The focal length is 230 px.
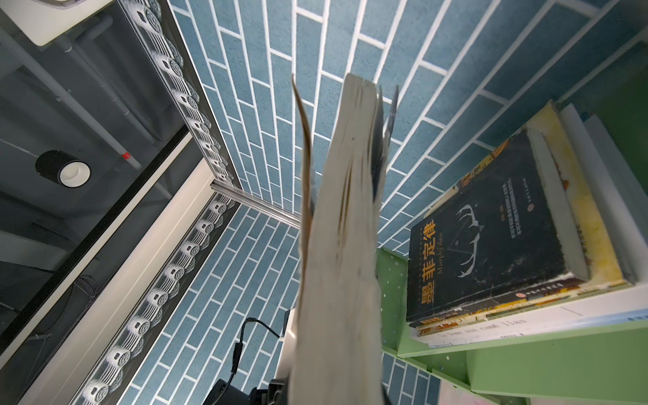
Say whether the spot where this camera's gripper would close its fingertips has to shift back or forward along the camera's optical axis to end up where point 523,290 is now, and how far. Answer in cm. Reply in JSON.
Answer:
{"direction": "forward", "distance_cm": 8.1}

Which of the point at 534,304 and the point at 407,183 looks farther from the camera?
the point at 407,183

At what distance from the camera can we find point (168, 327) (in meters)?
0.66

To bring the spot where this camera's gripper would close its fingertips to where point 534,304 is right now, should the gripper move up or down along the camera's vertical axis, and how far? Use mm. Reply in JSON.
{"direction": "down", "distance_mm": 19}

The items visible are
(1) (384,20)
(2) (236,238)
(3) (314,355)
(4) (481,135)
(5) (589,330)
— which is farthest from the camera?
(2) (236,238)

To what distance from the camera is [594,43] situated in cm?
21.5

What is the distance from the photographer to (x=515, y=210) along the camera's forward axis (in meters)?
0.21

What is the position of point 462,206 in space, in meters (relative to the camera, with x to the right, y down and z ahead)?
(0.172, -0.004, 0.290)

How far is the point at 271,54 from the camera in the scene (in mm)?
340

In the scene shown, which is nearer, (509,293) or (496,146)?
(509,293)

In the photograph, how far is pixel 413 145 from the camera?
386mm

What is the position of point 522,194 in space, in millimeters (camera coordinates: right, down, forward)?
(178, -14, 207)

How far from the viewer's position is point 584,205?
6.60 inches

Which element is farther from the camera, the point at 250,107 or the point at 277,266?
the point at 277,266

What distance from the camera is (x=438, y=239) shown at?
0.31 m

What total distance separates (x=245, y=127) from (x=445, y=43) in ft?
1.34

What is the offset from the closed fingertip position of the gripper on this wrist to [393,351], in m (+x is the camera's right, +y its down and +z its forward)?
(0.122, 0.195, 0.331)

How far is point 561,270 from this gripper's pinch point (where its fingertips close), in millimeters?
167

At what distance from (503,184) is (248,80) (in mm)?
405

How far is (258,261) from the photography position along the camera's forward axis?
779 mm

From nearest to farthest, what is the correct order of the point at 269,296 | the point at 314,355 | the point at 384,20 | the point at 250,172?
the point at 314,355 → the point at 384,20 → the point at 250,172 → the point at 269,296

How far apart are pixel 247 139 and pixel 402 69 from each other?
389mm

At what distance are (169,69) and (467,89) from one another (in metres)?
0.53

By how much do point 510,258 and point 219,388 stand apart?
0.33 m

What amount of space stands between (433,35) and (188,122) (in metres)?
0.58

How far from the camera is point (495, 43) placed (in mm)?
240

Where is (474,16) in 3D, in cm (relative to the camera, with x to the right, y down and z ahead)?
(14.8, -18.1, 22.8)
